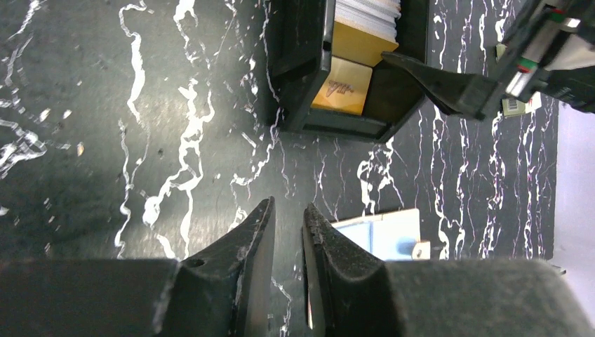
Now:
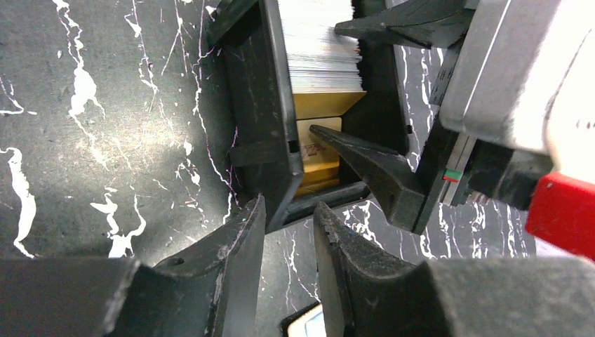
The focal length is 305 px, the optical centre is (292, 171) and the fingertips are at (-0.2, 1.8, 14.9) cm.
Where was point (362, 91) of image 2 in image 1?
[395, 43]
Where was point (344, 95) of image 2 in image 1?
[379, 42]
